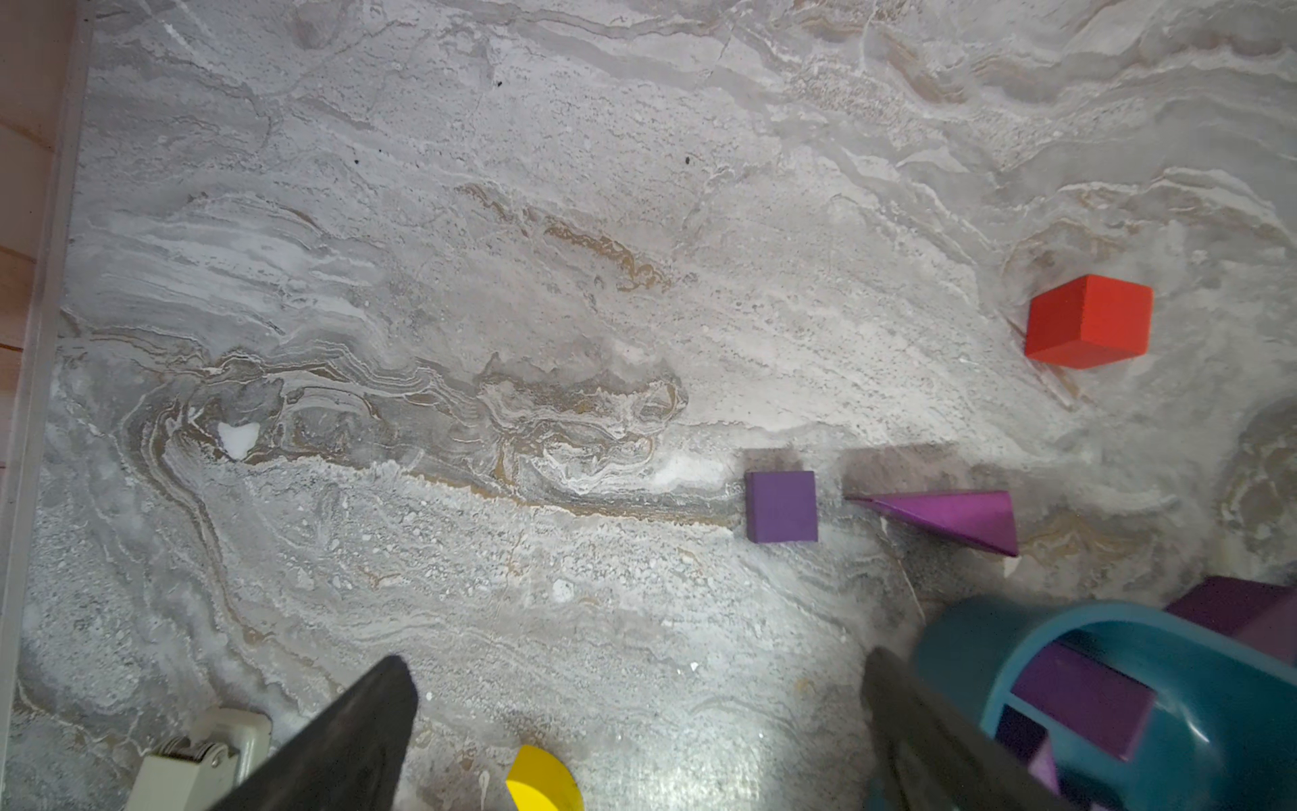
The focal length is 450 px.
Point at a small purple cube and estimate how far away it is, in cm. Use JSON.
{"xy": [781, 516], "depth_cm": 20.3}
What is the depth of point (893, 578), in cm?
21.4
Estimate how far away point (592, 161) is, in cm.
24.0
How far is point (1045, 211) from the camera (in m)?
0.23
